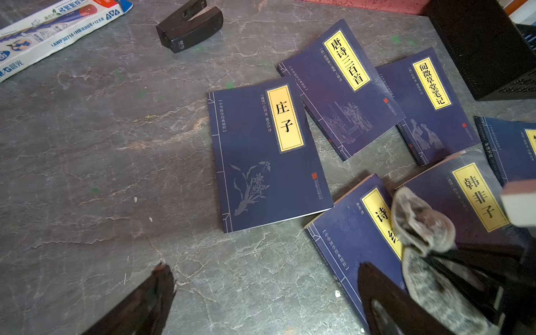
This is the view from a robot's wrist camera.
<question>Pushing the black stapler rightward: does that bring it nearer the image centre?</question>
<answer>yes</answer>
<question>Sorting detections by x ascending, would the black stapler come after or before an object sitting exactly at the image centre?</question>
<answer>before</answer>
